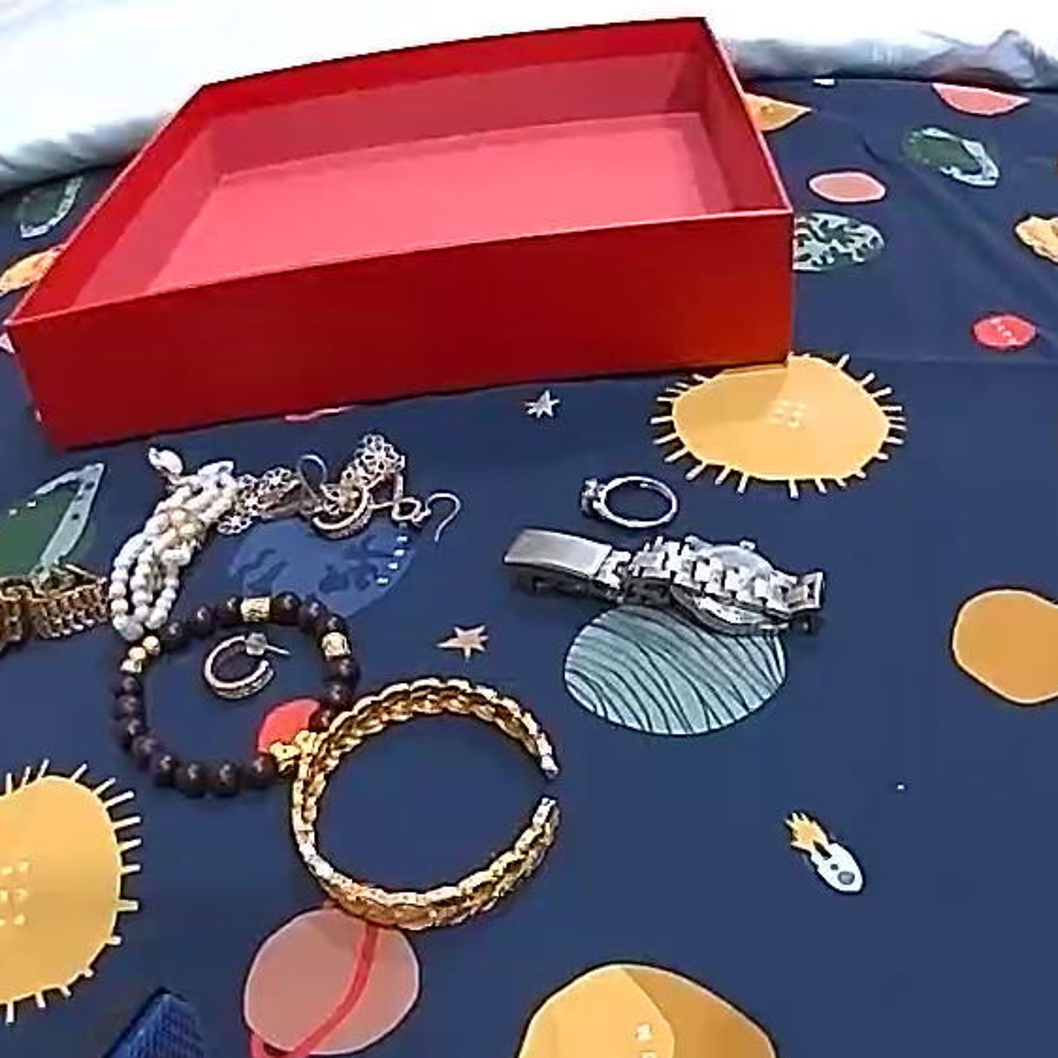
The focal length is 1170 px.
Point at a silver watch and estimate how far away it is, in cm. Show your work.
Pixel: (673, 575)
Opposite edges: (503, 556), (822, 601)
Span in the image = sqrt((822 - 503)^2 + (601 - 556)^2) = 322 px
Actual span ≈ 7.7 cm
Distance = focal length * actual span / span in the image = 1170 * 7.7 / 322 = 28.0 cm
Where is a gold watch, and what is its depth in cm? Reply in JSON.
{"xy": [23, 607], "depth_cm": 27.8}
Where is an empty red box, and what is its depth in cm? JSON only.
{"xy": [428, 217], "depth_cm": 43.8}
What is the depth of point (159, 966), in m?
0.21
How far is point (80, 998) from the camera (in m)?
0.21
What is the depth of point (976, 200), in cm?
43.3
